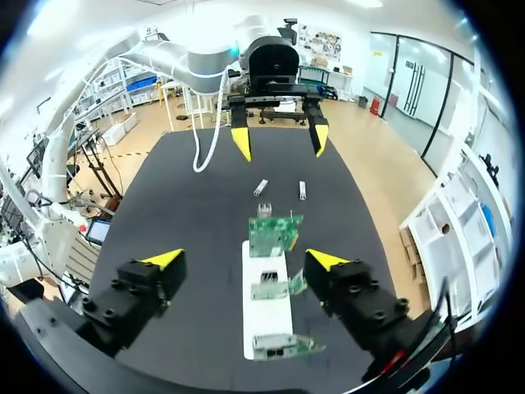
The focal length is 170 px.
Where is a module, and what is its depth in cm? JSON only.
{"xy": [274, 235], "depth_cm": 22.6}
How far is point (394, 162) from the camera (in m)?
1.824
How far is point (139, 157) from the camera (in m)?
1.879
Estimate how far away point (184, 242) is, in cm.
32.8
